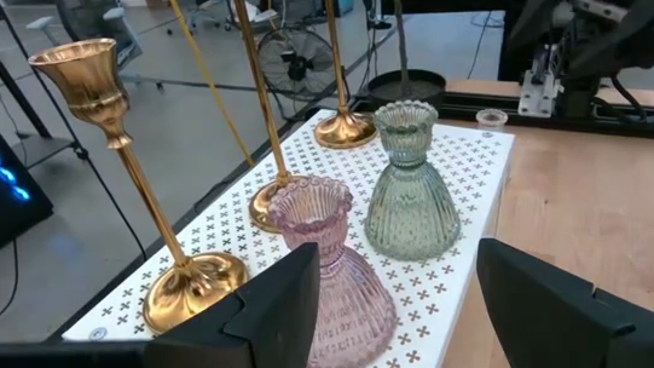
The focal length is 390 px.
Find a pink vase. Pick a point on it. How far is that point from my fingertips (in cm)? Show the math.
Where the fingertips would meet: pixel (396, 254), depth ~ 11.0 cm
Pink vase: pixel (310, 210), depth ~ 17.7 cm
Forward = object depth - fingertip depth = 17.7 - 11.0 = 6.7 cm
Right of the fingertips ~ -3.3 cm
Down from the fingertips ~ -0.8 cm
Distance = sqrt(forward**2 + right**2 + down**2) = sqrt(6.7**2 + (-3.3)**2 + (-0.8)**2) = 7.5 cm
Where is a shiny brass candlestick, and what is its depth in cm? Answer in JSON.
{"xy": [204, 276], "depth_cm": 24.4}
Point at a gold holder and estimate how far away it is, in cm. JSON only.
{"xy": [347, 131], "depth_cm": 38.7}
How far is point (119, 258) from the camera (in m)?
1.736
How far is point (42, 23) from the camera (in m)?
3.193
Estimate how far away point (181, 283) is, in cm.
23.9
